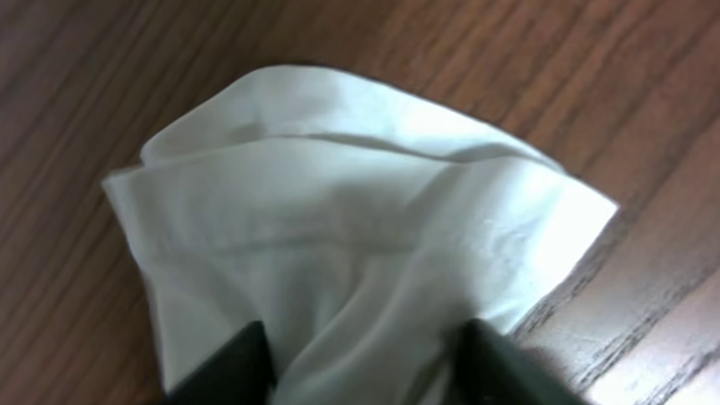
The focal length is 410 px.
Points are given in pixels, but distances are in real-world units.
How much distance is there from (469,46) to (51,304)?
0.451 feet

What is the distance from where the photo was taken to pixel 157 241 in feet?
0.312

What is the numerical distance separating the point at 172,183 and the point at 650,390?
0.399 ft

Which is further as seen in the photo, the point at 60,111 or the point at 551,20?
the point at 60,111

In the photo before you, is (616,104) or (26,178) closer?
(616,104)

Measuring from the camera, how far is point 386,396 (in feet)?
0.293

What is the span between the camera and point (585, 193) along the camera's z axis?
0.091m

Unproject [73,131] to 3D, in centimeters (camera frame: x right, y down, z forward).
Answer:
(-8.2, -2.1, 11.6)

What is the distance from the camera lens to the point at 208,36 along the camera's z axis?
109mm

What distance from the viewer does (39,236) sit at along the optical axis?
0.391 feet

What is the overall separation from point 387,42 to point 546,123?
0.044 meters

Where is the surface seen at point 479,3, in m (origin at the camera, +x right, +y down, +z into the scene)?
(0.029, -0.049, 0.097)

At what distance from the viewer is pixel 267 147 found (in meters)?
0.090

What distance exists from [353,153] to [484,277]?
0.130 ft

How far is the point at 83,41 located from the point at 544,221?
0.132 meters

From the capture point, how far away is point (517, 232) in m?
0.086

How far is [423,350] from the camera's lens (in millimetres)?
89

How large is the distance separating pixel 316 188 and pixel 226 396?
4.4 centimetres

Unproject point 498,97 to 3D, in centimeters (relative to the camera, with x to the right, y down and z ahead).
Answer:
(3.4, -2.6, 9.7)

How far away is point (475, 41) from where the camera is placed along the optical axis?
9.7cm

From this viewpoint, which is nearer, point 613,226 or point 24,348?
point 613,226
